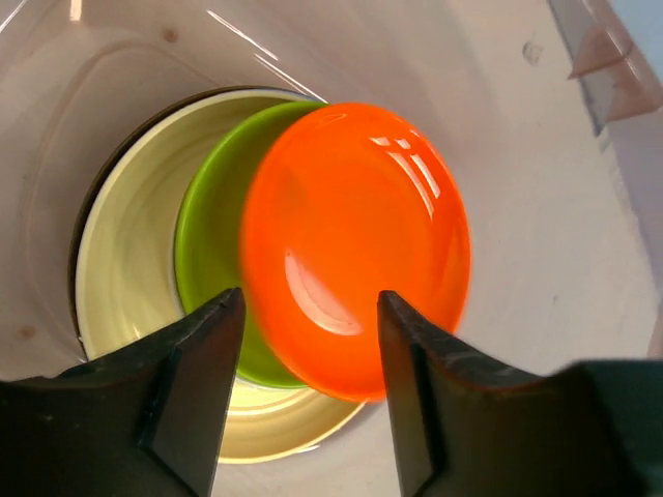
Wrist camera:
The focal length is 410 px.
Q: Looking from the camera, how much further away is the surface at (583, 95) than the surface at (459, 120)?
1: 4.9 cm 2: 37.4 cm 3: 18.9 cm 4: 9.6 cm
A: 4
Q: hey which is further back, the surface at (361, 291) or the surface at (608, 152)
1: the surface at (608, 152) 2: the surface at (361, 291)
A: 1
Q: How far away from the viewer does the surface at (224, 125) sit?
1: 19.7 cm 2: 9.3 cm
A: 1
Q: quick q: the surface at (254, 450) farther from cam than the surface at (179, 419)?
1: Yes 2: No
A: 1
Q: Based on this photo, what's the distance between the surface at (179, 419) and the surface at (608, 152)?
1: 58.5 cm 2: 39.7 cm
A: 1
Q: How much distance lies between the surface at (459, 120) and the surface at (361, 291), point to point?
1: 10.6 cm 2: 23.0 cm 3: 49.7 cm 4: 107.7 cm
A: 2
